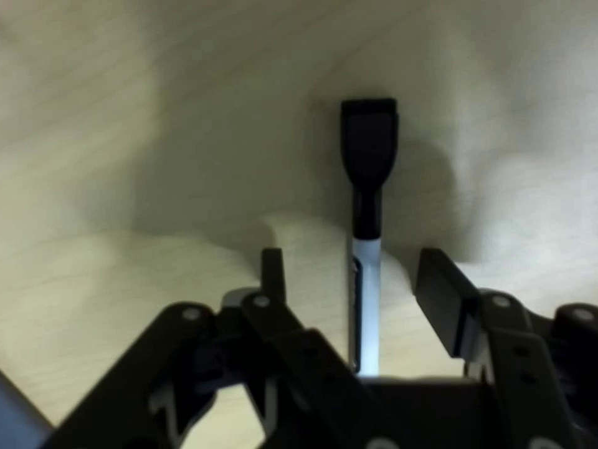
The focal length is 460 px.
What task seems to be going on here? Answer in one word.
Grasping

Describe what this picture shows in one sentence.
A black robot gripper is held open around a slim black and pale grey object lying on a light wooden surface.

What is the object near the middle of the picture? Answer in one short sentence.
It is a thin stick-like item with a wide, flat black end and a pale grey body.

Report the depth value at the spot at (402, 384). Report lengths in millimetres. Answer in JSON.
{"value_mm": 97}

